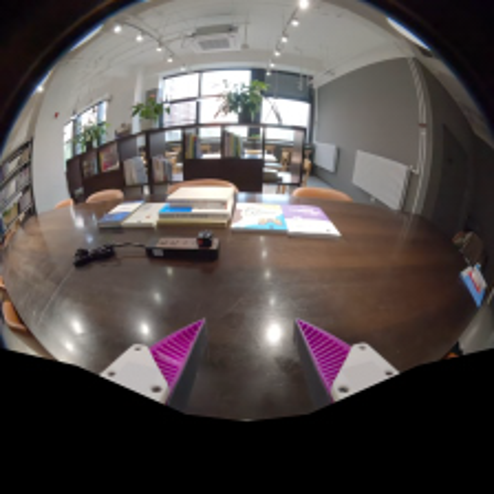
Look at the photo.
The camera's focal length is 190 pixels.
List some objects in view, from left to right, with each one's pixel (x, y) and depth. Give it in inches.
orange chair: [104, 195]; 42.3 in
black power cable: [109, 252]; 19.7 in
blue and white book: [122, 212]; 28.6 in
thick white book: [146, 215]; 28.8 in
green potted plant: [148, 113]; 61.7 in
power strip: [162, 248]; 19.9 in
thick white book: [170, 210]; 26.6 in
thick white book: [190, 197]; 26.9 in
green potted plant: [243, 100]; 56.6 in
blue and white book: [248, 217]; 28.6 in
orange chair: [303, 192]; 42.4 in
purple and white book: [309, 221]; 28.1 in
white radiator: [325, 155]; 180.1 in
white radiator: [384, 179]; 92.8 in

